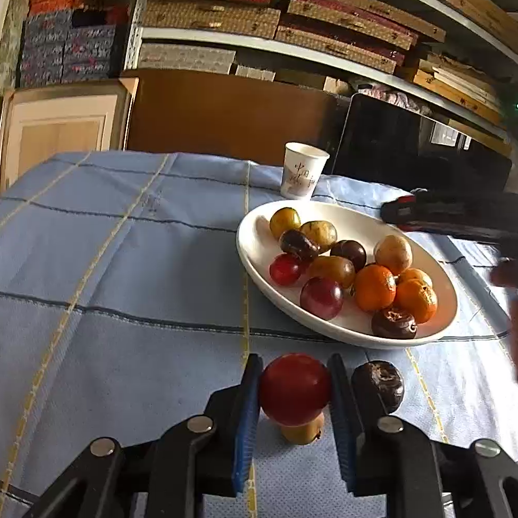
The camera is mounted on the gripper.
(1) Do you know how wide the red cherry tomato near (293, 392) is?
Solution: 2.5 cm
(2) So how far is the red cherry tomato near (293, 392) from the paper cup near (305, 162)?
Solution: 43.8 cm
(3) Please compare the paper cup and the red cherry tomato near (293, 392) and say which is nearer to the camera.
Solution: the red cherry tomato
